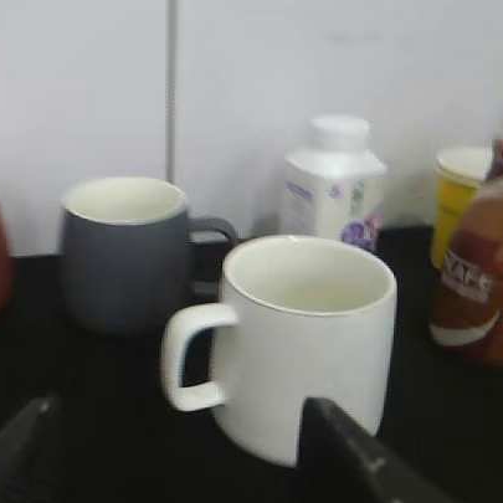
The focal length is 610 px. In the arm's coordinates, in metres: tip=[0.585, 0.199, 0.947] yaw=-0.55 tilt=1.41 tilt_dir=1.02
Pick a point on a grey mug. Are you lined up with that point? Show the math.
Grey mug: at (129, 252)
Spot straight below the gripper: below the picture
Offset right in the picture ≈ -0.024 m
Offset up in the picture ≈ 0.235 m
Picture right, in the arm's axes = (cos(yaw), sin(yaw)) = (cos(-0.55), sin(-0.55)) = (0.853, -0.523)
Picture up, in the arm's axes = (-sin(yaw), cos(yaw)) = (0.523, 0.853)
Move = offset right × picture right + offset up × picture up = -0.024 × (0.853, -0.523) + 0.235 × (0.523, 0.853) = (0.102, 0.213) m
New position = tip + move = (0.585, 0.199) + (0.102, 0.213) = (0.687, 0.412) m
Length of the move = √(0.102² + 0.213²) = 0.236 m
Lined up (within 0.02 m)? 0.236 ≥ 0.02, so no
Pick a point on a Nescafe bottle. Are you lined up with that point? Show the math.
Nescafe bottle: at (501, 255)
Spot straight below the gripper: below the picture
Offset right in the picture ≈ 0.183 m
Offset up in the picture ≈ 0.219 m
Picture right, in the arm's axes = (cos(yaw), sin(yaw)) = (cos(-0.55), sin(-0.55)) = (0.853, -0.523)
Picture up, in the arm's axes = (-sin(yaw), cos(yaw)) = (0.523, 0.853)
Move = offset right × picture right + offset up × picture up = 0.183 × (0.853, -0.523) + 0.219 × (0.523, 0.853) = (0.271, 0.091) m
New position = tip + move = (0.585, 0.199) + (0.271, 0.091) = (0.856, 0.290) m
Length of the move = √(0.271² + 0.091²) = 0.286 m
Lined up (within 0.02 m)? 0.286 ≥ 0.02, so no
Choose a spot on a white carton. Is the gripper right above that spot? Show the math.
White carton: at (333, 180)
Spot straight below the gripper: below the picture
Offset right in the picture ≈ 0.108 m
Offset up in the picture ≈ 0.303 m
Picture right, in the arm's axes = (cos(yaw), sin(yaw)) = (cos(-0.55), sin(-0.55)) = (0.853, -0.523)
Picture up, in the arm's axes = (-sin(yaw), cos(yaw)) = (0.523, 0.853)
Move = offset right × picture right + offset up × picture up = 0.108 × (0.853, -0.523) + 0.303 × (0.523, 0.853) = (0.251, 0.202) m
New position = tip + move = (0.585, 0.199) + (0.251, 0.202) = (0.836, 0.401) m
Length of the move = √(0.251² + 0.202²) = 0.322 m
Lined up (within 0.02 m)? 0.322 ≥ 0.02, so no
